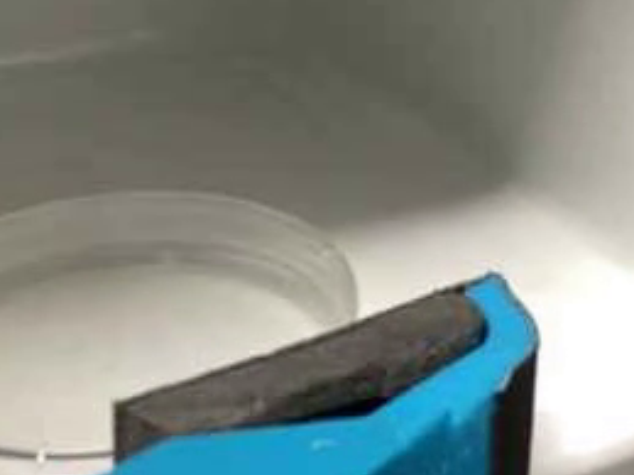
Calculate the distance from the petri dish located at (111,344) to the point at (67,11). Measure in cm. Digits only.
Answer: 21.4
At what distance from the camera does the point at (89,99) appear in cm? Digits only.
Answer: 40.2
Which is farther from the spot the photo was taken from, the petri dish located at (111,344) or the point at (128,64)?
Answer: point at (128,64)
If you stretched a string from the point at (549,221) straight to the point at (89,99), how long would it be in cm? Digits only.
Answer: 18.3
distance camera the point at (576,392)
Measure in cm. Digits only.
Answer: 23.3
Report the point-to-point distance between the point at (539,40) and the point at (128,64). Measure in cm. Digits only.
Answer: 19.5
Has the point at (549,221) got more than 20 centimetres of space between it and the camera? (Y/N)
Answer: Y
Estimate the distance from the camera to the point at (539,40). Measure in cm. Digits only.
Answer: 29.7
